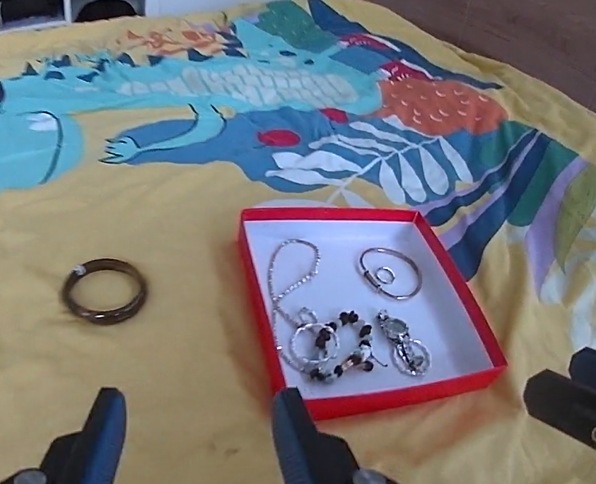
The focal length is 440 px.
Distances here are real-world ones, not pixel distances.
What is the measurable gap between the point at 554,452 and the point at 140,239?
1.473ft

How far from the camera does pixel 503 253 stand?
1.598 ft

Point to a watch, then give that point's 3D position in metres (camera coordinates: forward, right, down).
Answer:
(404, 350), at (0.368, 0.097, 0.092)

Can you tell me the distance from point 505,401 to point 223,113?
0.55 m

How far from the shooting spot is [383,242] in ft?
1.56

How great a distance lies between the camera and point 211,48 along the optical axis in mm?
913

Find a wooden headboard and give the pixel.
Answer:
[560,20]

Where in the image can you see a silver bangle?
(396, 272)

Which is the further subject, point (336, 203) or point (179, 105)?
point (179, 105)

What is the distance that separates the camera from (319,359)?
1.121ft

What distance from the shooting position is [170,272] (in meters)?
0.38

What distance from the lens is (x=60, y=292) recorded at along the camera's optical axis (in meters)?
0.34

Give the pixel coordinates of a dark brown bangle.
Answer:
[104, 291]

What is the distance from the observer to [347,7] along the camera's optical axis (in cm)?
105.9

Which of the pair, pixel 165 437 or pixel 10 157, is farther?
pixel 10 157

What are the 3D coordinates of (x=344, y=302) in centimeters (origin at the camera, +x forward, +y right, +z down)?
(40.0, 4.4, 5.5)

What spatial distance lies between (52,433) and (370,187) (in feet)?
1.48

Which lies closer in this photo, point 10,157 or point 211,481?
point 211,481

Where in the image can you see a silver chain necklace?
[294, 265]

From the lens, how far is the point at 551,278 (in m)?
0.48

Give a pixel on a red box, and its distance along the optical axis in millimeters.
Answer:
[451, 294], 414 millimeters

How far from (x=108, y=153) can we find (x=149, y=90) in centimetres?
22.9

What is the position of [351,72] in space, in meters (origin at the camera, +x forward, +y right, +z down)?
(0.872, 0.125, -0.357)
